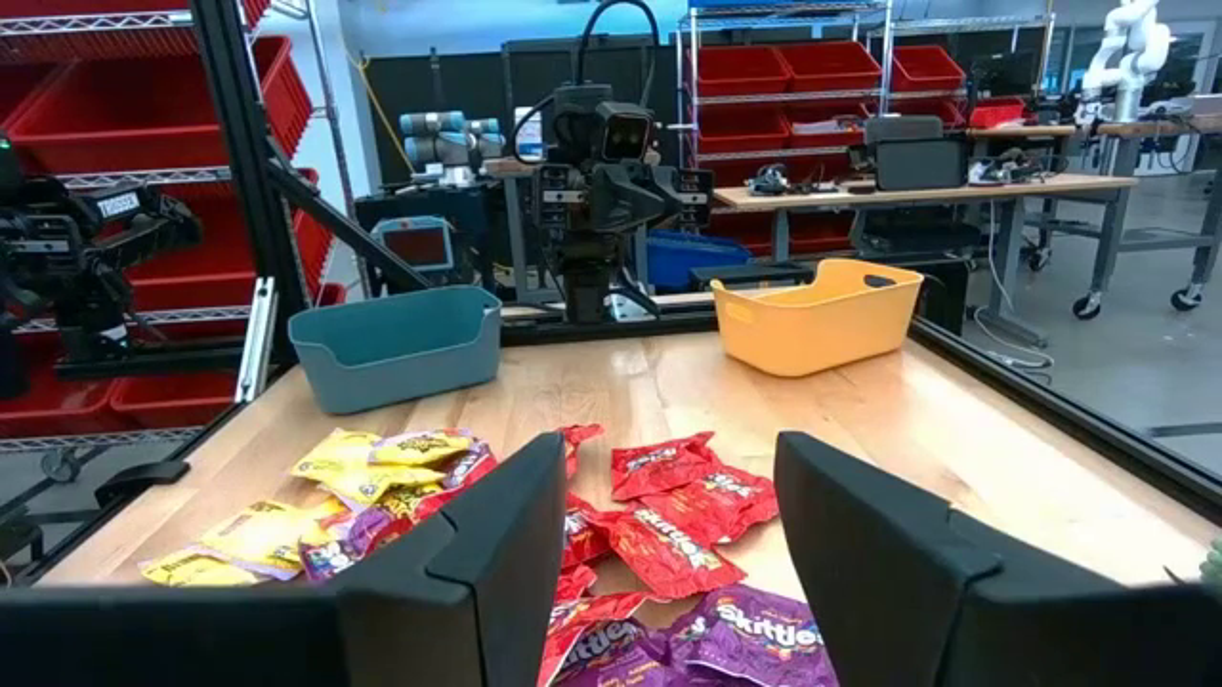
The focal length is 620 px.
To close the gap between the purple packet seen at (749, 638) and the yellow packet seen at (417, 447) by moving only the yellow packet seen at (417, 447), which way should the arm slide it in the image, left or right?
right
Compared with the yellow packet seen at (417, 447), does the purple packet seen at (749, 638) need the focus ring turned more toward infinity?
no
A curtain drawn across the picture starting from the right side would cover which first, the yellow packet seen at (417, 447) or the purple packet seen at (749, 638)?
the purple packet
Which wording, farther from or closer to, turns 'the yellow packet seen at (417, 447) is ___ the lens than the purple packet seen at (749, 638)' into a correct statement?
farther from
